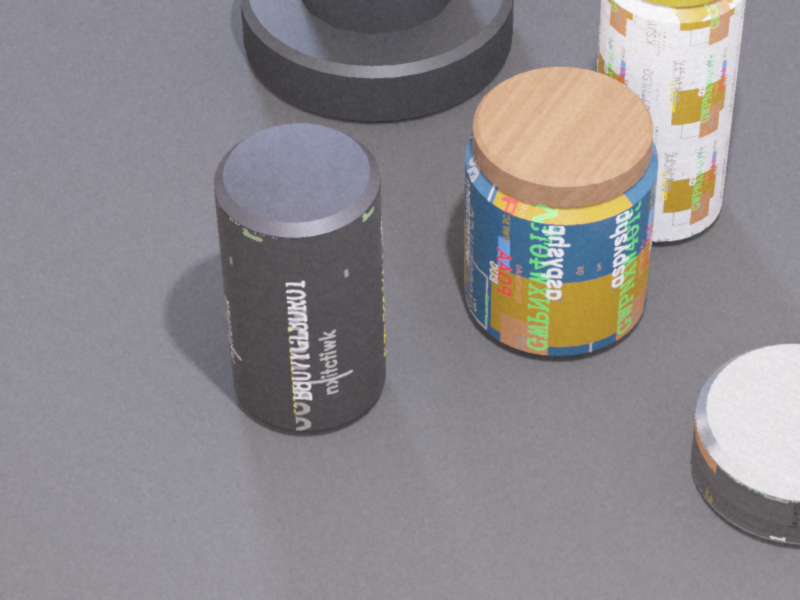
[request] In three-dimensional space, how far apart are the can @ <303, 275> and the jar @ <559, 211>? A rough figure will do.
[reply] About 4 inches.
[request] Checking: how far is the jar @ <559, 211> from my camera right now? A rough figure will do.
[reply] About 37 inches.
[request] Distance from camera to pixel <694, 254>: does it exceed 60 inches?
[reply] No.
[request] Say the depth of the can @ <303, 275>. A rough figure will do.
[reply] About 35 inches.
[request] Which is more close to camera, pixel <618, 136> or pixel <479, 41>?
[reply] Pixel <618, 136>.
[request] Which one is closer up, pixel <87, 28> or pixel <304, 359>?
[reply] Pixel <304, 359>.
